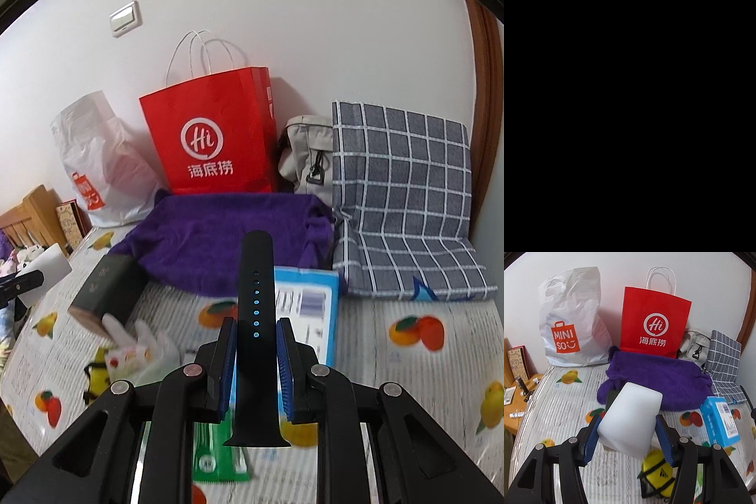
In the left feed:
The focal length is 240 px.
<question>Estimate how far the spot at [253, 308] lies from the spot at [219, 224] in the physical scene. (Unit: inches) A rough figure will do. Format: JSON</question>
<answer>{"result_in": 13}</answer>
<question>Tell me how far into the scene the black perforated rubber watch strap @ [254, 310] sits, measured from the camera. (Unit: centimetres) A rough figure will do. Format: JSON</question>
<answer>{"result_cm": 13}</answer>
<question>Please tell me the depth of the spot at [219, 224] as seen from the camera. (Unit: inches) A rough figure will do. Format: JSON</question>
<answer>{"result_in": 18}</answer>
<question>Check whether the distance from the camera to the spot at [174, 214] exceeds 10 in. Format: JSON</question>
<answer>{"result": true}</answer>
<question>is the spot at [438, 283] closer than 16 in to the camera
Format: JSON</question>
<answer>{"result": true}</answer>
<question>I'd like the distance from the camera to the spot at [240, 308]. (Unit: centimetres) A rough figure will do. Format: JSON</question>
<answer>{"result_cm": 13}</answer>
